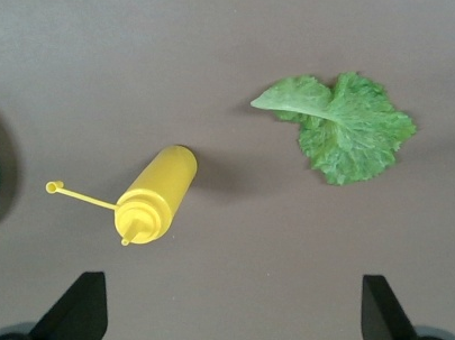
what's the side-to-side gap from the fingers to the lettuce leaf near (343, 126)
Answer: 0.094 metres to the right
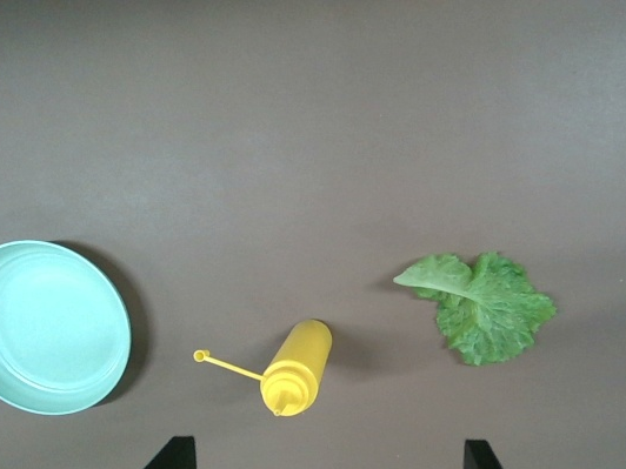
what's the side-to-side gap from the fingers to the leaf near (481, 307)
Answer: 0.137 metres to the right
